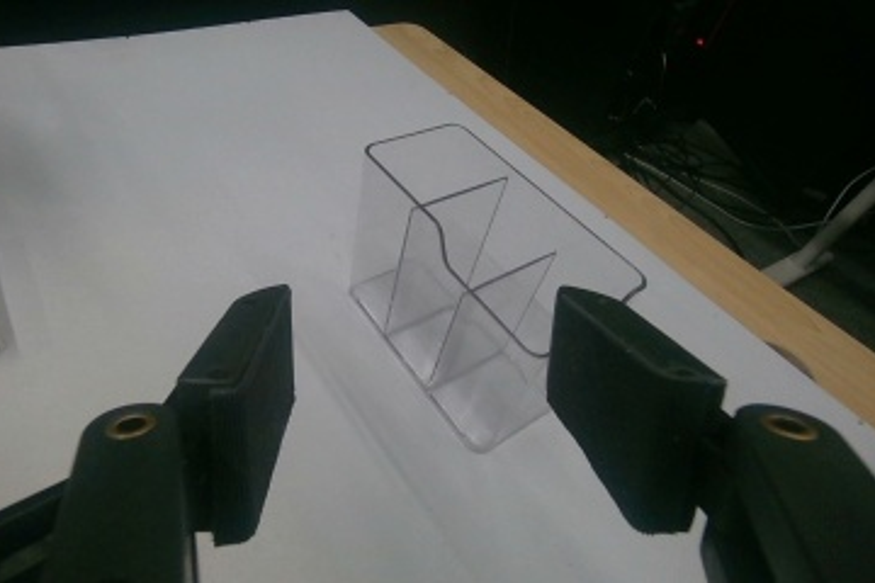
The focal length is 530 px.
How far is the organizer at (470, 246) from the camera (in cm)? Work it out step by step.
Physical size ≈ 11.3 cm
Edges: (396, 352), (534, 185)
Size in the image = √((534 − 396)² + (352 − 185)²) = 217 px
Depth = focal length × physical size / size in the image = 530 × 11.3 / 217 = 27.6 cm
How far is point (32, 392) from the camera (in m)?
0.256
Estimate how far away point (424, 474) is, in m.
0.255
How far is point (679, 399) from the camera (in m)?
0.066
